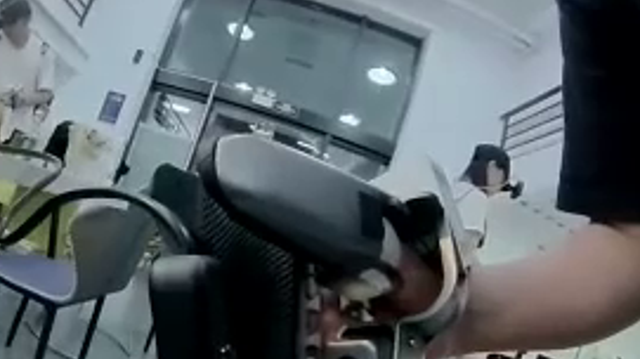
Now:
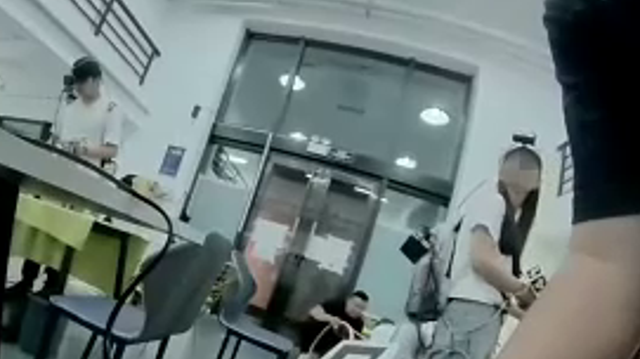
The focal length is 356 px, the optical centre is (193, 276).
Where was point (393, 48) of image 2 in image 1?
[346, 4]
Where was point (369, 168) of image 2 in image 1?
[313, 123]
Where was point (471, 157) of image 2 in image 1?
[415, 118]
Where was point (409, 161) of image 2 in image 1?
[353, 119]
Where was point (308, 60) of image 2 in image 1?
[258, 9]
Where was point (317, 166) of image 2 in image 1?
[261, 118]
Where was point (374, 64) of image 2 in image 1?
[325, 19]
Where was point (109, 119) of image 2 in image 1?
[43, 63]
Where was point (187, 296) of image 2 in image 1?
[121, 256]
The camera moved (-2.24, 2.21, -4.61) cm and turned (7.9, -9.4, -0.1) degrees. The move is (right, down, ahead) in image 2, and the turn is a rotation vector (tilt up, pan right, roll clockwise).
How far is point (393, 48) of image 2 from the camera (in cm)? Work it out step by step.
Match in image 1: (346, 4)
Lens distortion: too large to triangulate
Depth by eye ≈ 415.7 cm
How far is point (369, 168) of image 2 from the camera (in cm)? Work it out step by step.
Match in image 1: (313, 123)
Lens distortion: too large to triangulate
Depth by eye ≈ 437.6 cm
